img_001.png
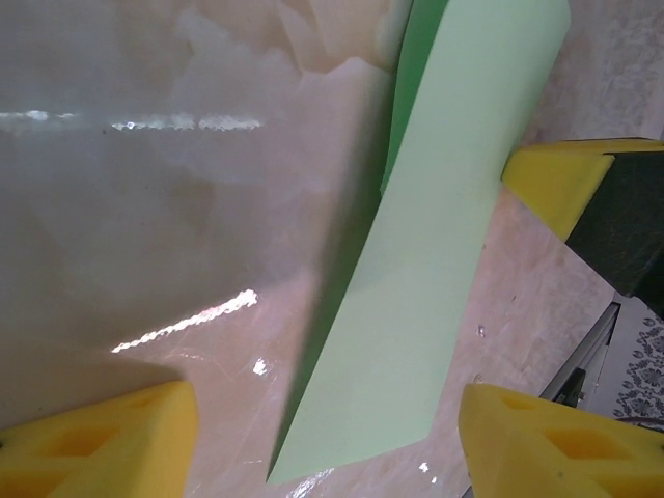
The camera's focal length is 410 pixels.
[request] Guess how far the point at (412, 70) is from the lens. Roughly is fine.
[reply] Approximately 119 mm.
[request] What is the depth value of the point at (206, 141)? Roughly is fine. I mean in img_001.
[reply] Approximately 81 mm.
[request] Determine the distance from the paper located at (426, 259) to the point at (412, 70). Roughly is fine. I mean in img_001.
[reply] Approximately 69 mm.
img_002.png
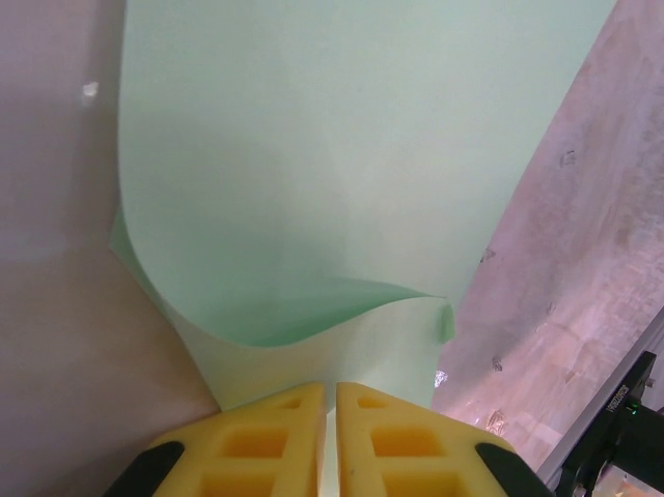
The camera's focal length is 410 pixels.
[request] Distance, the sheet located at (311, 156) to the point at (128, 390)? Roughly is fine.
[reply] Approximately 49 mm.
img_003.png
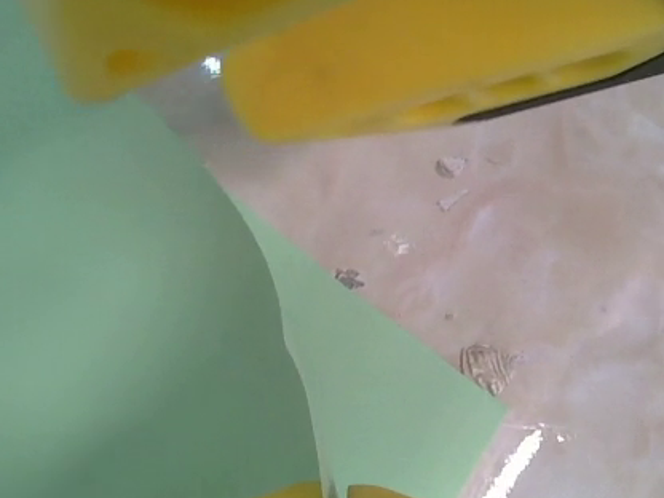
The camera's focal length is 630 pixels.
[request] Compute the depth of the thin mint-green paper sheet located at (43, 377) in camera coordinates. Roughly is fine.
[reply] Approximately 132 mm.
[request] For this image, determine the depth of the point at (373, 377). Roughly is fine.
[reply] Approximately 151 mm.
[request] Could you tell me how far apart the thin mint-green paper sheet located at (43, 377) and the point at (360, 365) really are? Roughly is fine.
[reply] Approximately 71 mm.
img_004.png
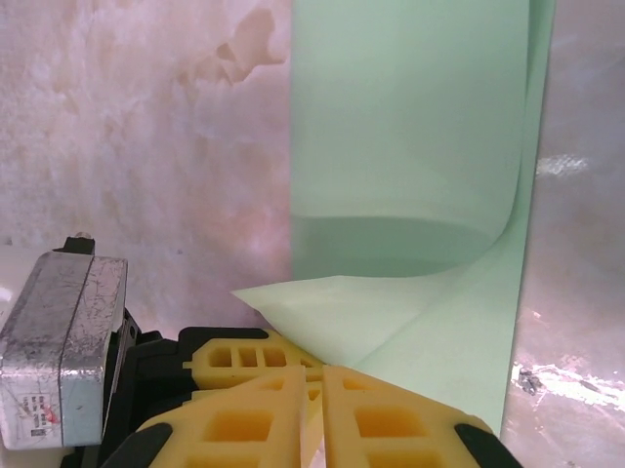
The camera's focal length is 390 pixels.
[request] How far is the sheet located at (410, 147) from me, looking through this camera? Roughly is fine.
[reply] Approximately 137 mm.
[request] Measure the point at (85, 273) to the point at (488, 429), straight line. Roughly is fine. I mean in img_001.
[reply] Approximately 80 mm.
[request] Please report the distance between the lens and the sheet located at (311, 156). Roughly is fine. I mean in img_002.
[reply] Approximately 72 mm.
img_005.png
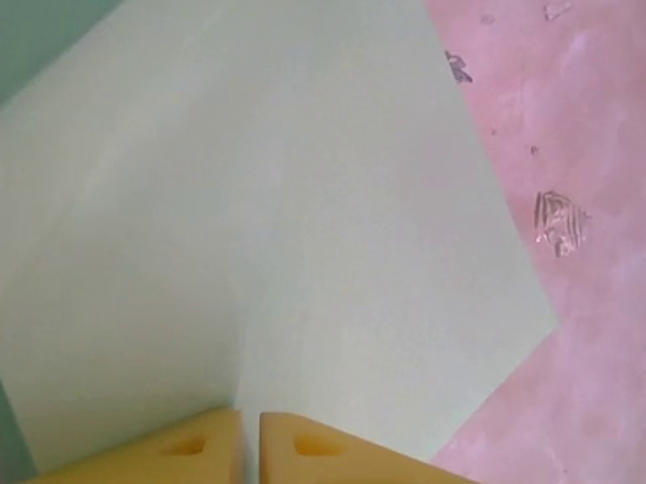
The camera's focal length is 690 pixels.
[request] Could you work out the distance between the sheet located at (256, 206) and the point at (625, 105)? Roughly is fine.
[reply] Approximately 111 mm.
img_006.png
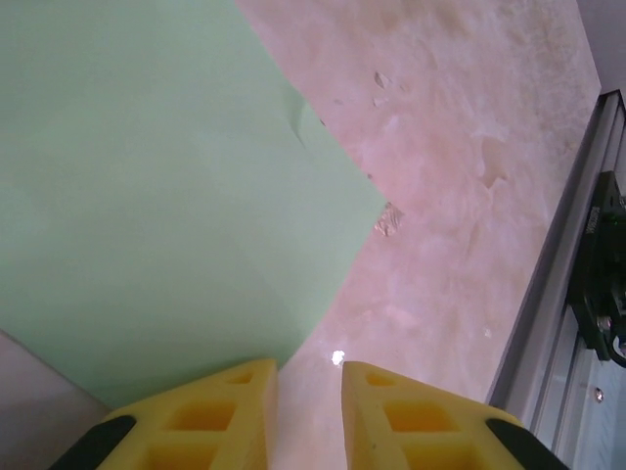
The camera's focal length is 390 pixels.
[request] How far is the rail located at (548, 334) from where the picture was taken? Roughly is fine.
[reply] Approximately 238 mm.
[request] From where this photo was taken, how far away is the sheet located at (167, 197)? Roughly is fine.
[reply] Approximately 91 mm.
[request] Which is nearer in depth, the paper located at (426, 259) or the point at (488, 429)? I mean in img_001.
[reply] The point at (488, 429).
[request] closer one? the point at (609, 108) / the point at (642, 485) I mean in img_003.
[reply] The point at (642, 485).
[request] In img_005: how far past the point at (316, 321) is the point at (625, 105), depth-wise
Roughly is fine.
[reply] Approximately 62 mm.
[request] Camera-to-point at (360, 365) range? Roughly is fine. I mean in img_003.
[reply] Approximately 152 mm.
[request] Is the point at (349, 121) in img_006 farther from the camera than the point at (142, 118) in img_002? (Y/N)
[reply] Y.
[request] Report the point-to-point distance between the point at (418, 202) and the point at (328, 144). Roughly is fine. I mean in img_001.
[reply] Approximately 49 mm.
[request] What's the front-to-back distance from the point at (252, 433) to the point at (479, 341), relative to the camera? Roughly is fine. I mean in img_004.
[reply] Approximately 61 mm.
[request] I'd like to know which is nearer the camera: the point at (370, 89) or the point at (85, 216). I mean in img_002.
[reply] The point at (85, 216).
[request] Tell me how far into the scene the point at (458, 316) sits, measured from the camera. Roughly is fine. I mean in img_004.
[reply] Approximately 136 mm.
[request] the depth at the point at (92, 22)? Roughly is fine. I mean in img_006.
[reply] Approximately 85 mm.
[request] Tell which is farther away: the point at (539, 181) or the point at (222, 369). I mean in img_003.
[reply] The point at (539, 181).
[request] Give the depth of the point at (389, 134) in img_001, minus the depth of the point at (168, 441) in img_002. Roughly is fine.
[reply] 58 mm.
